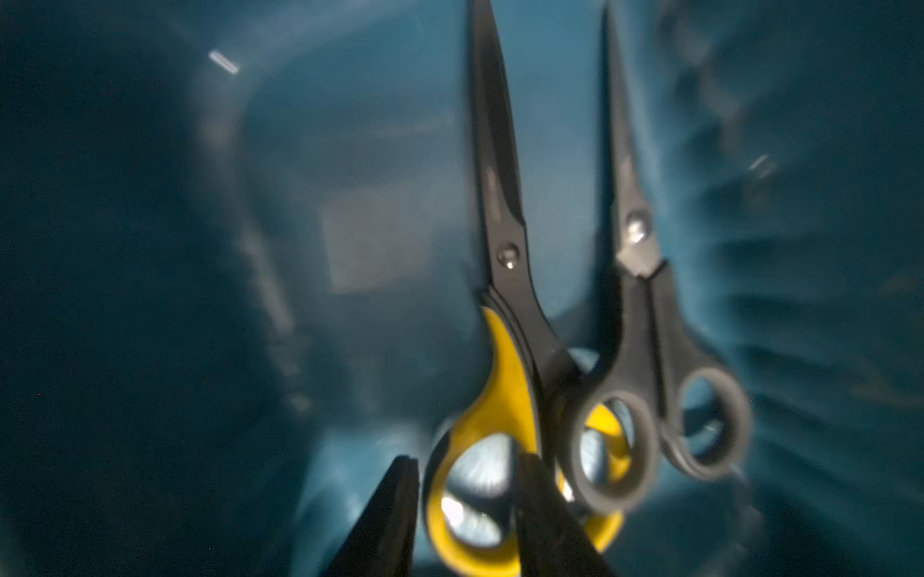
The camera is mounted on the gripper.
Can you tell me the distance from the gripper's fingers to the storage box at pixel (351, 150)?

96 millimetres.

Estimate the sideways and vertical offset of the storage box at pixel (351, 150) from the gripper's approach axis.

34 millimetres left, 78 millimetres up.

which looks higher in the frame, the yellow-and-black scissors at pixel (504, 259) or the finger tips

The yellow-and-black scissors at pixel (504, 259).

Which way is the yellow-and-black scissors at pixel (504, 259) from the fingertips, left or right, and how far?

13 millimetres right.

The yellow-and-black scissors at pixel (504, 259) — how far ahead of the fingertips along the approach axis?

31 millimetres.

